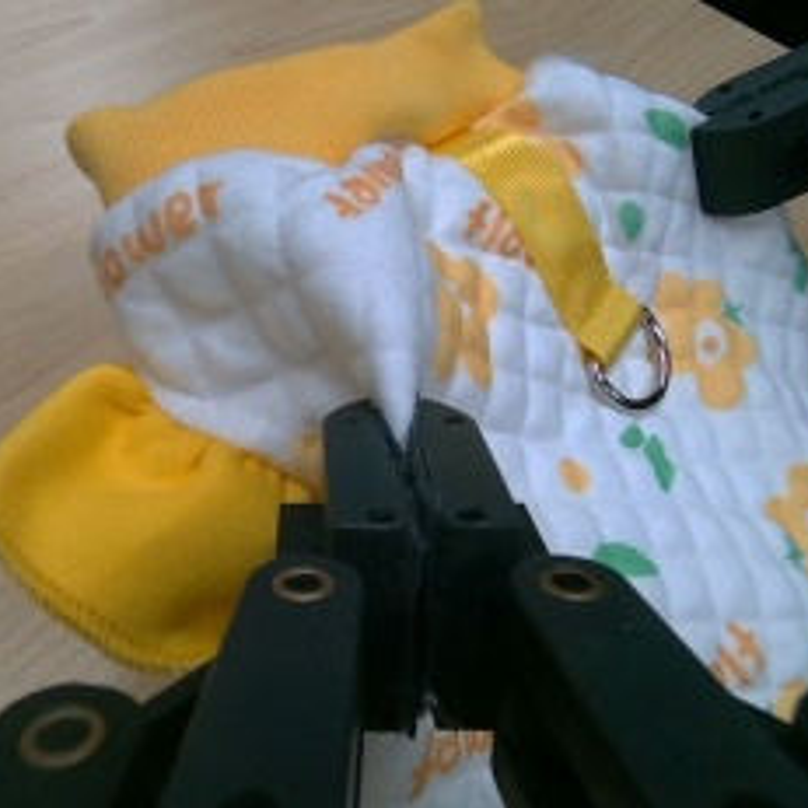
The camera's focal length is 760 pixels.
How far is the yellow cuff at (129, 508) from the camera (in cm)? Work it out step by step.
True span ≈ 3.4 cm
Edges: (60, 612), (182, 429)
Span in pixels = sqrt((182 - 60)^2 + (612 - 429)^2) = 220 px
Depth = focal length * true span / span in pixels = 760 * 3.4 / 220 = 11.7 cm
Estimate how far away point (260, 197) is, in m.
0.106
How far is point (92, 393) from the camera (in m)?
0.120
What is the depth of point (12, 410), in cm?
21.1
